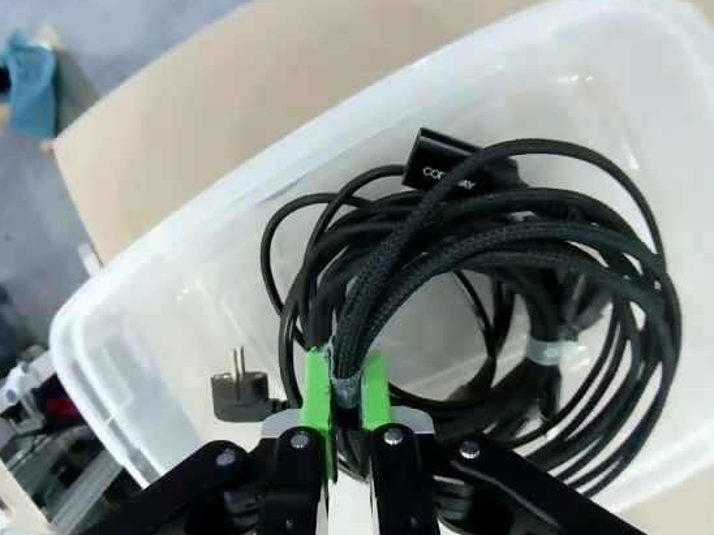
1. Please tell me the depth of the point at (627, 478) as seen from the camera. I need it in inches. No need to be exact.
I'd say 7 in.
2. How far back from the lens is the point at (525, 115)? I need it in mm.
Maybe 230 mm.
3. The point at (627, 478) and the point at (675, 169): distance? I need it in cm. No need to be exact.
Straight line: 15 cm.
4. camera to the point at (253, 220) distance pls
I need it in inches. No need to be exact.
I'd say 10 in.
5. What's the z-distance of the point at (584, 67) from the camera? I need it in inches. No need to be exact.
8 in or so.
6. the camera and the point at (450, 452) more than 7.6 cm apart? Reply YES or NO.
YES
